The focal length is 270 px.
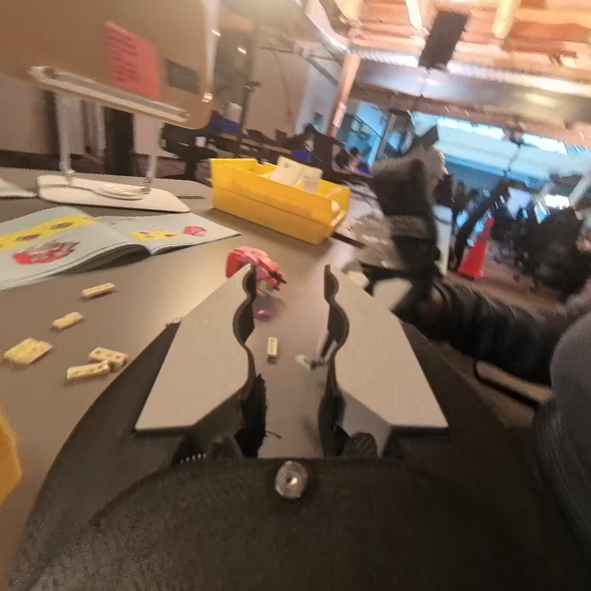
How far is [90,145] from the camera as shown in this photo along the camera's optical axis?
12.423ft

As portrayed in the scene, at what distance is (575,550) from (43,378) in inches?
13.49

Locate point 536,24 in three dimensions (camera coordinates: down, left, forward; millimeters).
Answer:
(-4117, -3667, 4155)

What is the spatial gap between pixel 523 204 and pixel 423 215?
630.1cm

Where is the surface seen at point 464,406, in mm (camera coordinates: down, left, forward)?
(28, -42, 68)

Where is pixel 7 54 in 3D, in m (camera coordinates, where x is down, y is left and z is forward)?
(-0.304, 0.364, 0.341)

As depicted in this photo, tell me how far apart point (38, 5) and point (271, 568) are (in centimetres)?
61.8

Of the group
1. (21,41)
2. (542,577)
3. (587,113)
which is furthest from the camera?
(587,113)

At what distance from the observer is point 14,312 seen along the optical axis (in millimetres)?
211

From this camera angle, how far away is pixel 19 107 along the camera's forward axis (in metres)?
2.855

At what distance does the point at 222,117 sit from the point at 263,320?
2436 millimetres

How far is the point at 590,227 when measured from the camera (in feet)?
13.317

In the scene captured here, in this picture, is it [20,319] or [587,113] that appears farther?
[587,113]

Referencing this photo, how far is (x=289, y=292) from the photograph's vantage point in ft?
1.189

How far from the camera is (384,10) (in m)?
4.860

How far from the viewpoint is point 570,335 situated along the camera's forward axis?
23.4 cm

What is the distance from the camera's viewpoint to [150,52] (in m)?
0.459

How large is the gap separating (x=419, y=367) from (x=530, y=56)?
6797 mm

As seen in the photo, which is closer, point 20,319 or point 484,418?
point 484,418

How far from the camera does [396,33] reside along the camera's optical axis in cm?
491.3

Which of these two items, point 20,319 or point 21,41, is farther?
point 21,41

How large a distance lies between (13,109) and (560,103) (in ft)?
24.887

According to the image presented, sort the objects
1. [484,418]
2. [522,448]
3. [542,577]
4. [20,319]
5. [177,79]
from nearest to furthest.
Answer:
[542,577] < [484,418] < [20,319] < [522,448] < [177,79]
